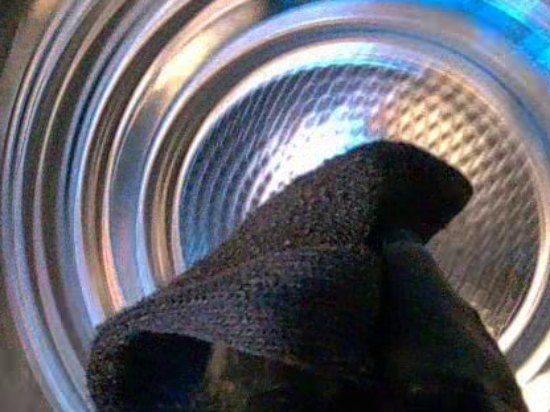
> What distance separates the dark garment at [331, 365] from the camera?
I'd estimate 5.8 cm.
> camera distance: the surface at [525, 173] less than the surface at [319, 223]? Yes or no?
No.
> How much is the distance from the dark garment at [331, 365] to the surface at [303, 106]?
I'd say 41.4 cm.
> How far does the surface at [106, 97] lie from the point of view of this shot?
The camera is 45.1 cm from the surface at [106, 97].
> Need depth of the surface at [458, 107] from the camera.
Approximately 42.4 cm.
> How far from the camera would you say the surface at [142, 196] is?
Looks like 47.6 cm.
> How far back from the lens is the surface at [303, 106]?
45.9 cm, roughly.
